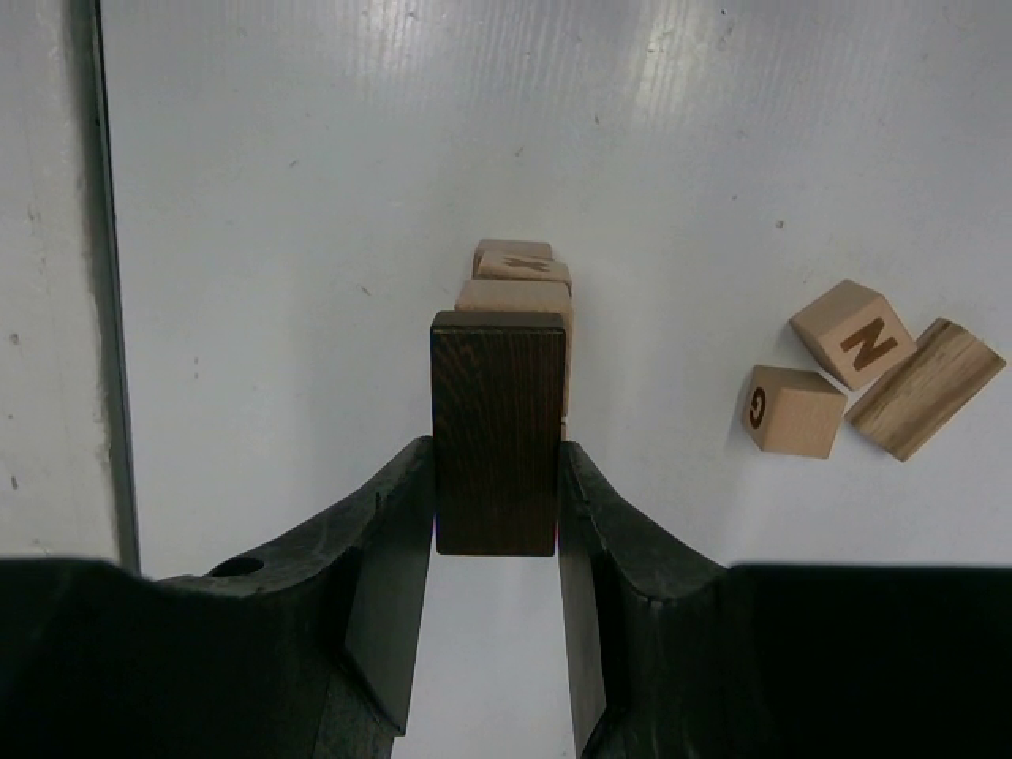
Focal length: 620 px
After turning the image 90 degrees clockwise, is the plain oblong block near (922,394) below or above the dark-looking rectangular wood block near (497,362)?
below
Suppose you list the objects from nearest to farthest relative to the camera. Is the plain cube near (792,415) listed later than the dark-looking rectangular wood block near (497,362)?
yes
In a mirrored, selfie-style preview of this shot, which way from the dark-looking rectangular wood block near (497,362) is the plain cube near (792,415): right or left?
left
If the dark-looking rectangular wood block near (497,362) and the plain cube near (792,415) swapped places, would the dark-looking rectangular wood block near (497,362) look bigger to the camera afterward?
no
